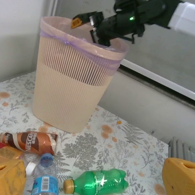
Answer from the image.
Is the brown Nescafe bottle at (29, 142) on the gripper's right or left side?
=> left
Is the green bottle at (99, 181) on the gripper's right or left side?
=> right
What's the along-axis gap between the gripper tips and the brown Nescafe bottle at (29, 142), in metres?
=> 0.27
